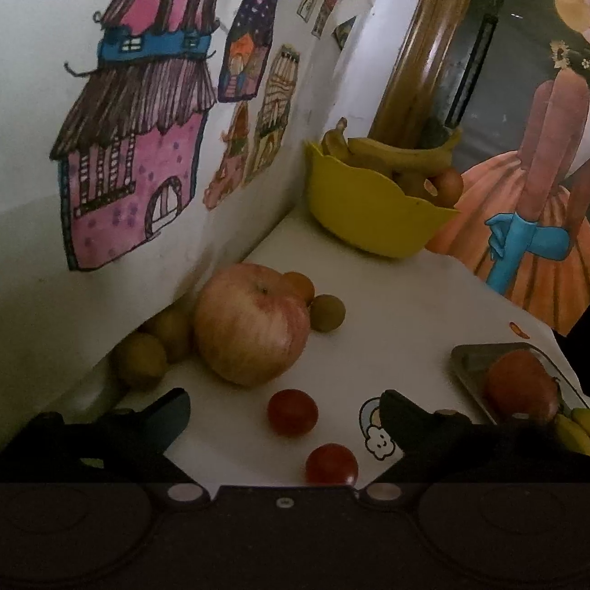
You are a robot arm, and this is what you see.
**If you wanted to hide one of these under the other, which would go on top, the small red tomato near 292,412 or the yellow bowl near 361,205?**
The yellow bowl.

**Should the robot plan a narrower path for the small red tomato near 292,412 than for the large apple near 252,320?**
Yes.

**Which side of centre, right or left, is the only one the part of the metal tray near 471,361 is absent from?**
Left.

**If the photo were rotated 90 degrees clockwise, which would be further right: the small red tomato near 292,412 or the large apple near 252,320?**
The large apple.

